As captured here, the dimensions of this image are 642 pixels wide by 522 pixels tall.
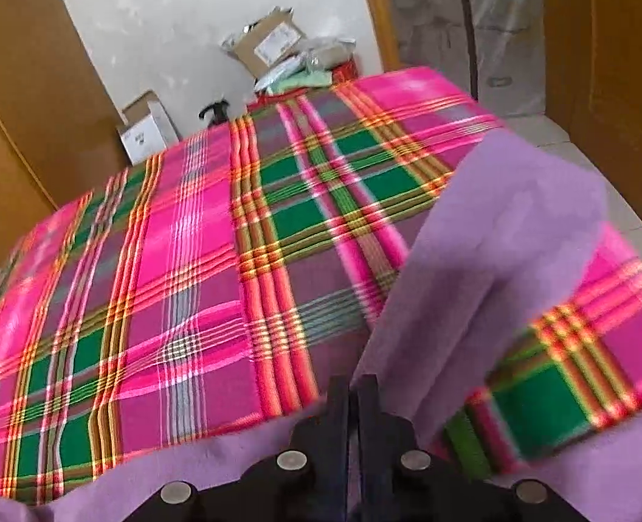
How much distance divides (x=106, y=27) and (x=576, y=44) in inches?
69.99

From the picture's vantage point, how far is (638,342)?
0.136 m

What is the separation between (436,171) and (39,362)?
39.1 centimetres

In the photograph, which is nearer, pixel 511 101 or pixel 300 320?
pixel 300 320

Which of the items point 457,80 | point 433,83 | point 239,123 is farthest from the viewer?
point 457,80

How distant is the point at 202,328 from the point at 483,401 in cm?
17.0

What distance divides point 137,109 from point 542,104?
185.0 centimetres

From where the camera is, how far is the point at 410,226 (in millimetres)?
240

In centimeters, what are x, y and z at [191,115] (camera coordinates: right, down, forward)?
(-47.9, -53.6, 124.4)

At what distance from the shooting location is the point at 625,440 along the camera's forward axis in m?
0.103

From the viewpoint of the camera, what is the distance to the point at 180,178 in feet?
1.314

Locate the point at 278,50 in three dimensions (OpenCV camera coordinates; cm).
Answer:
(-13.6, -62.4, 98.1)

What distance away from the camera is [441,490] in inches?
2.42

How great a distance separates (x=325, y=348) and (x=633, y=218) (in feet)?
4.563

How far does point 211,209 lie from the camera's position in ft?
1.084

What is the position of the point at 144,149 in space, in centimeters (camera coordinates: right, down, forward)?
(-61.2, -39.0, 115.3)

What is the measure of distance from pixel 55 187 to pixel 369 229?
955 millimetres

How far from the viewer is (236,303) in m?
0.236

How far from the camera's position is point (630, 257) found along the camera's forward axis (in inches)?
6.71

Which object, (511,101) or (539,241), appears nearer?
(539,241)

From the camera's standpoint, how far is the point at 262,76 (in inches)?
40.16

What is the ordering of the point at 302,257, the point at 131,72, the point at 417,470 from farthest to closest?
1. the point at 131,72
2. the point at 302,257
3. the point at 417,470
